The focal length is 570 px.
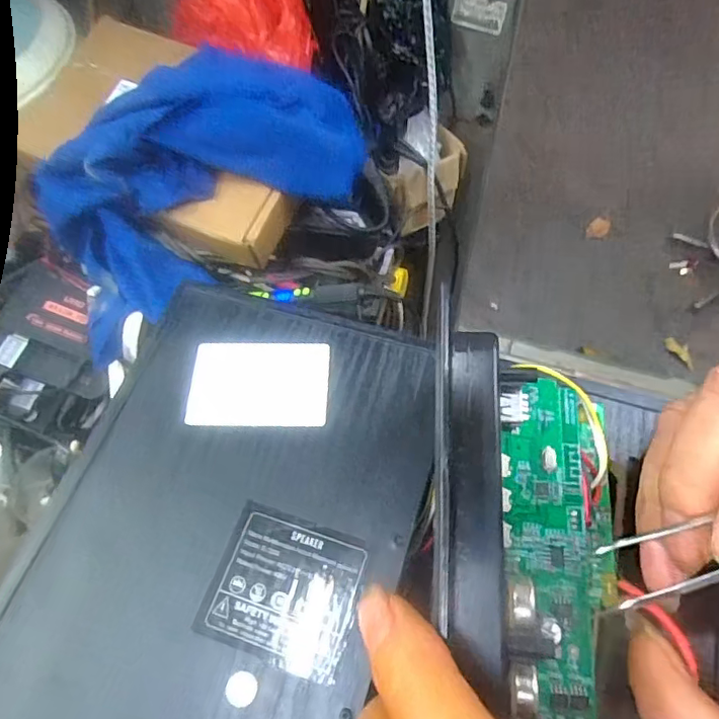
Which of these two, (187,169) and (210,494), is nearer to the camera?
(210,494)

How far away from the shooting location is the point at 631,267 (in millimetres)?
1956

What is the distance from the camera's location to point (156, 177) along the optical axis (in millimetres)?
486

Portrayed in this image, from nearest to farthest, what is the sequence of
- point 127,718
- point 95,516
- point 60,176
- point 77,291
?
point 127,718 < point 95,516 < point 60,176 < point 77,291

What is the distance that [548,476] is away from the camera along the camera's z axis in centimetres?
17.8

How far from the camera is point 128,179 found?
48.1 centimetres

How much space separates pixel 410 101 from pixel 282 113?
0.604ft

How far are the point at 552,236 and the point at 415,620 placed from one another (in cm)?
231.0

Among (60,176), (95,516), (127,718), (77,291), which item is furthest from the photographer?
(77,291)

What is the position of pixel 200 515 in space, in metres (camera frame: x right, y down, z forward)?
(-0.062, 0.061, 0.223)

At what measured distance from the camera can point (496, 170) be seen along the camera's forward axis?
2178mm

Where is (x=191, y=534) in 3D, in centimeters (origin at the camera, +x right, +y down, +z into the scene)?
(-6.5, 6.7, 22.0)

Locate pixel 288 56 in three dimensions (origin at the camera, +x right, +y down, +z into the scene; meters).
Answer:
(-0.071, -0.302, 0.568)

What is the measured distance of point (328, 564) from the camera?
0.212 metres

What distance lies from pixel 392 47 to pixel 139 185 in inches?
11.27

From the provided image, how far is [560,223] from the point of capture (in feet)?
7.391

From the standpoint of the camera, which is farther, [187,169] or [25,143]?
[25,143]

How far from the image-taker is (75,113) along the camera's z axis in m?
0.576

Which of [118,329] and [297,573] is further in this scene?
[118,329]

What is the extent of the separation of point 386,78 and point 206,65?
188 millimetres

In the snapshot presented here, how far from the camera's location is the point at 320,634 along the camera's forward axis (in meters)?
0.201

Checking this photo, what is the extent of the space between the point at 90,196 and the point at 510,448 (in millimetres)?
439

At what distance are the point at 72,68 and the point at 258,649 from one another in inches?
23.66
